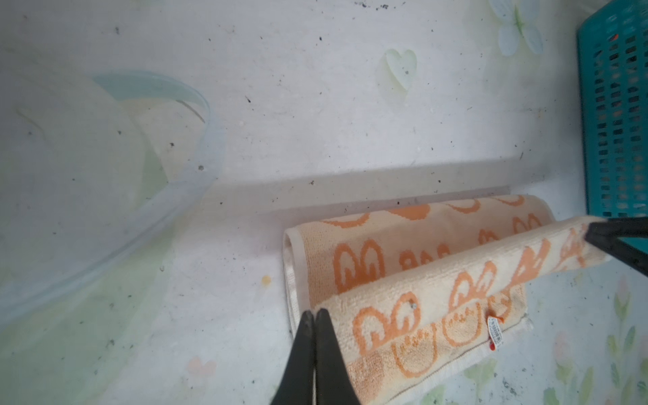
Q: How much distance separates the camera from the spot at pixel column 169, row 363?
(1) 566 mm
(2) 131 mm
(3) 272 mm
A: 2
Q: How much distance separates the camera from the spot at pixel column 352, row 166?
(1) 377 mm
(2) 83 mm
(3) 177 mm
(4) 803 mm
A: 3
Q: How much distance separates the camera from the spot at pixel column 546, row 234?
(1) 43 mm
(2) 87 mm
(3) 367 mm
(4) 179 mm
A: 4
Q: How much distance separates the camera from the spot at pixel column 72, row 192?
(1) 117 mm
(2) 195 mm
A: 1
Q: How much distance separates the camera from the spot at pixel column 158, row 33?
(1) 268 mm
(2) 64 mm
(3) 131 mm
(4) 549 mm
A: 3
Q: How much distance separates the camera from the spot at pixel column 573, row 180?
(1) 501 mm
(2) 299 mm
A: 2
